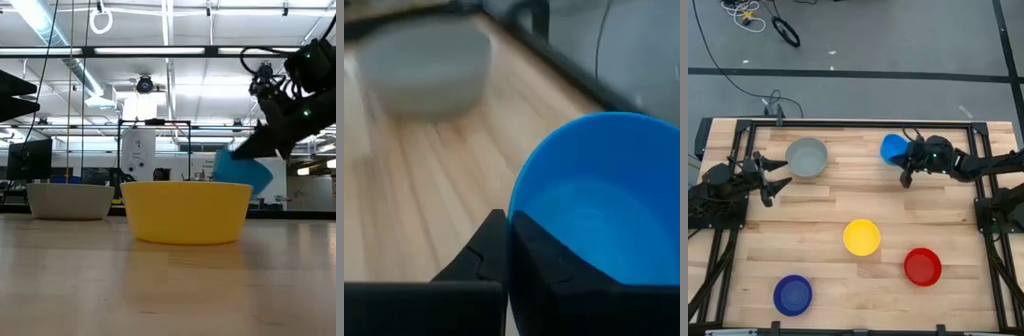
(1) What's the depth to the spot at pixel (x=512, y=34)?
Solution: 0.496 m
(2) Depth ordering question: the spot at pixel (x=450, y=266) in front of the grey bowl near (x=424, y=64) relative to the camera?
Solution: yes
(3) I'm trying to figure out if the spot at pixel (x=349, y=45) or the spot at pixel (x=624, y=226) is closer to the camera. Which?
Solution: the spot at pixel (x=624, y=226)
